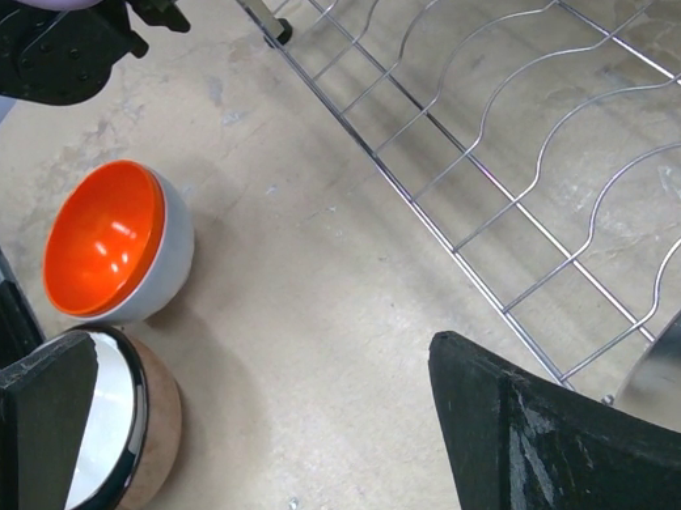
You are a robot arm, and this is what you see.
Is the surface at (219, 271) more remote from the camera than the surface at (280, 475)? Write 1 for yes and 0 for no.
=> 1
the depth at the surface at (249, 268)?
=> Approximately 39.2cm.
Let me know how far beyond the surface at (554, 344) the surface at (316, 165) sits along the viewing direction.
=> Approximately 10.6cm.
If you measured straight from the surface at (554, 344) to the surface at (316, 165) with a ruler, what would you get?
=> Approximately 19.3cm.
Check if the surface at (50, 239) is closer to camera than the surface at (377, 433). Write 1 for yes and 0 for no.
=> 0
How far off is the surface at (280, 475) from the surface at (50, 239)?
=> Approximately 23.4cm.
